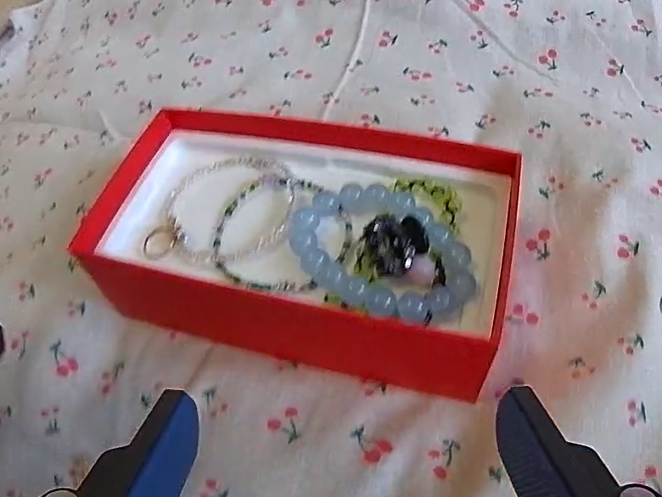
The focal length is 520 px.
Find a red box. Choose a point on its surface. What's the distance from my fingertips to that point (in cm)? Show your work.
Where the fingertips would meet: at (353, 404), depth ≈ 12.9 cm
Red box: at (429, 359), depth ≈ 18.2 cm
Ahead = object depth - fingertip depth = 18.2 - 12.9 = 5.3 cm
Right of the fingertips ≈ 2.7 cm
Down from the fingertips ≈ -0.1 cm
Total distance = √(ahead² + right² + down²) = √(5.3² + 2.7² + (-0.1)²) = 5.9 cm
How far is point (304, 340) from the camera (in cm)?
19.8
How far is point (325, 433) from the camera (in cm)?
20.0
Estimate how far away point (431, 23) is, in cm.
33.0
